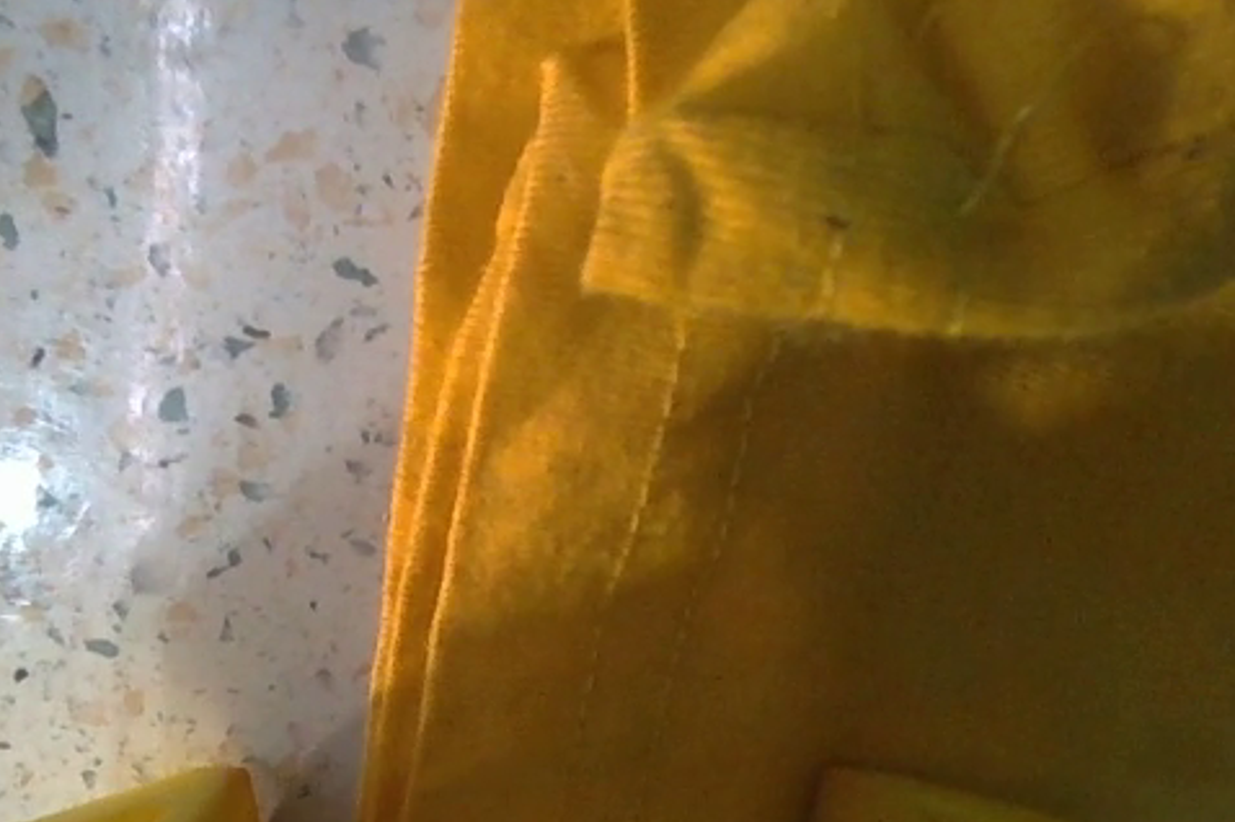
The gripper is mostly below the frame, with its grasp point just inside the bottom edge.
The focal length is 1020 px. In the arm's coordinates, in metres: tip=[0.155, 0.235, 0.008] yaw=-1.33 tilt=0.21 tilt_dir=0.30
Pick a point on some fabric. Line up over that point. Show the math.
Fabric: at (874, 394)
Where the gripper would land: (535, 817)
Gap right in the picture ≈ 0.025 m
Gap up in the picture ≈ 0.041 m
Picture right, in the arm's axes = (cos(yaw), sin(yaw)) = (cos(-1.33), sin(-1.33)) = (0.238, -0.971)
Picture up, in the arm's axes = (-sin(yaw), cos(yaw)) = (0.971, 0.238)
Move = gap right × picture right + gap up × picture up = 0.025 × (0.238, -0.971) + 0.041 × (0.971, 0.238) = (0.046, -0.015) m
Goal = tip + move = (0.155, 0.235) + (0.046, -0.015) = (0.201, 0.220) m
Distance to move = √(0.046² + (-0.015)²) = 0.048 m
Lined up before the move (within 0.02 m)? 0.048 ≥ 0.02, so no
